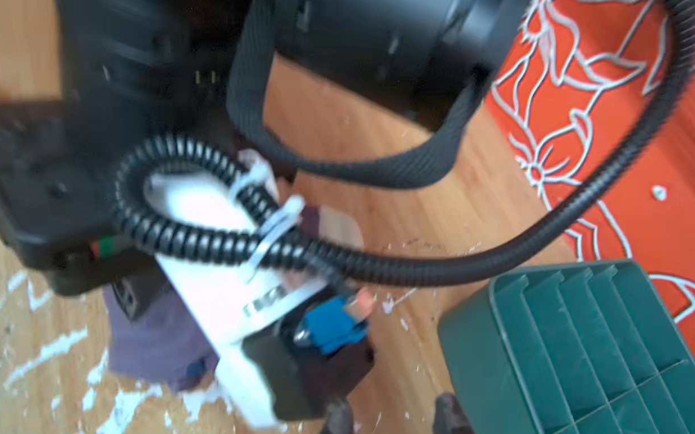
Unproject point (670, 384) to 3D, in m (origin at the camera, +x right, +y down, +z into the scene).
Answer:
(0.362, 0.176, 0.389)

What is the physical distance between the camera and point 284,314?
12.1cm

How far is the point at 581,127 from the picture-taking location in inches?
20.95

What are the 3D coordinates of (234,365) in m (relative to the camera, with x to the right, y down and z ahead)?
(-0.035, 0.045, 0.131)

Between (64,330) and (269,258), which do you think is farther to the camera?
(64,330)

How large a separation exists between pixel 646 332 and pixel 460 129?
0.469 meters

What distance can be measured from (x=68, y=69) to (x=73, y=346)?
0.554ft

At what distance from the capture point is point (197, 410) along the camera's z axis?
24.7 centimetres

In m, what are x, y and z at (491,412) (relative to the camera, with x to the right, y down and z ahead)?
(0.113, 0.142, 0.288)

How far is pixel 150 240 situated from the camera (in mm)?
112

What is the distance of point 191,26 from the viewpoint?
4.48 inches

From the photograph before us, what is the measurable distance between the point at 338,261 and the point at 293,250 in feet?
0.042

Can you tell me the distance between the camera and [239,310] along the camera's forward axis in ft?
0.405

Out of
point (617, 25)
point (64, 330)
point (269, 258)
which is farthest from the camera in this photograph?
point (617, 25)

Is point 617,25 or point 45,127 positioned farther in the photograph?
point 617,25

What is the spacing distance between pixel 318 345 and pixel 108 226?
0.243 ft

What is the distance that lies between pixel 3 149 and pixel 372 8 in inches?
4.89

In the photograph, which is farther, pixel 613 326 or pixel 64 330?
pixel 613 326

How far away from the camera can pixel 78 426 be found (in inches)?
8.73

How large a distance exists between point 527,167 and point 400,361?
42.6cm

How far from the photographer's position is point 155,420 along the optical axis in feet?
0.776

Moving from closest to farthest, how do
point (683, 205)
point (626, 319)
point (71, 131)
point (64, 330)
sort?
1. point (71, 131)
2. point (64, 330)
3. point (626, 319)
4. point (683, 205)

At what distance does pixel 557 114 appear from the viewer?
558 millimetres
